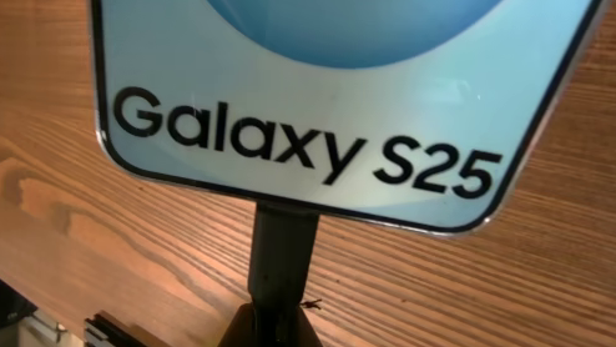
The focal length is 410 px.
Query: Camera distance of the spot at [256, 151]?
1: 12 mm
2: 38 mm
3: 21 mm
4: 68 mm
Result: 4
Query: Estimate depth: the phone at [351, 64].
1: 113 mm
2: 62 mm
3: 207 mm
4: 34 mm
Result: 2
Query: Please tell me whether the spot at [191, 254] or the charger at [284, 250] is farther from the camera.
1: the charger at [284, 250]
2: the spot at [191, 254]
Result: 2
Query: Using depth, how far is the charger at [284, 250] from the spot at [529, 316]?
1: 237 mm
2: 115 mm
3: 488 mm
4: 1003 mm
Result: 1
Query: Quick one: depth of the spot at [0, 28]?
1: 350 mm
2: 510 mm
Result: 2
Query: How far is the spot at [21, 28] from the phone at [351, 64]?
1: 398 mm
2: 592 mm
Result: 2
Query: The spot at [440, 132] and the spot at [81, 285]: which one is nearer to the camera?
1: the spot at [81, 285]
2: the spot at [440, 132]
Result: 2
